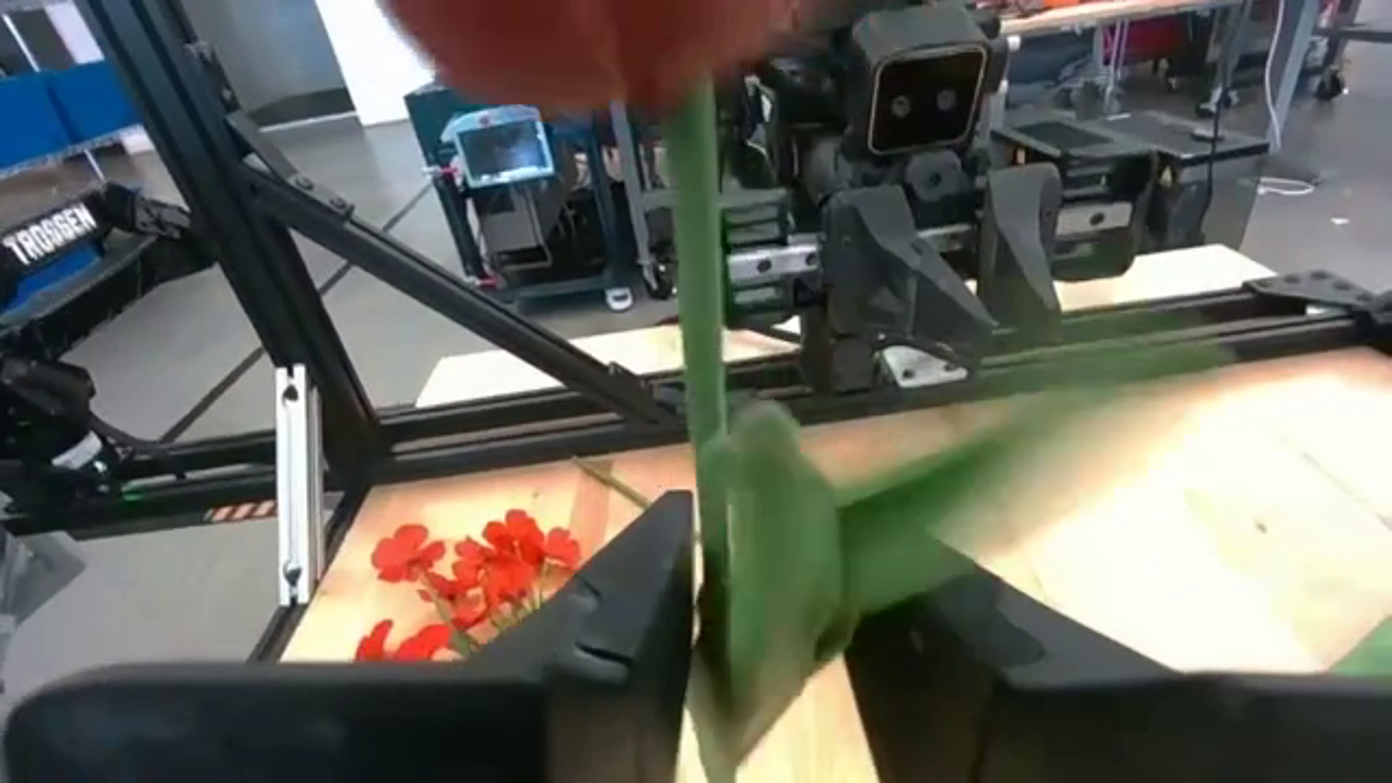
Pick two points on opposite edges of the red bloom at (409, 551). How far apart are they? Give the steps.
Physical size ≈ 3.0 cm
Opposite edges: (379, 573), (427, 539)
Apparent size = sqrt((427 - 379)^2 + (573 - 539)^2) = 59 px
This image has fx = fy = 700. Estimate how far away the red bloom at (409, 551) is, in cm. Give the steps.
Distance = focal length * physical size / apparent size = 700 * 3.0 / 59 = 35.6 cm
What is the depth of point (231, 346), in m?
2.889
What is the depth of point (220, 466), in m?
0.544
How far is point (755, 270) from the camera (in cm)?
28.5
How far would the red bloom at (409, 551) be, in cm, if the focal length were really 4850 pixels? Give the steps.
Distance = focal length * physical size / apparent size = 4850 * 3.0 / 59 = 246.6 cm
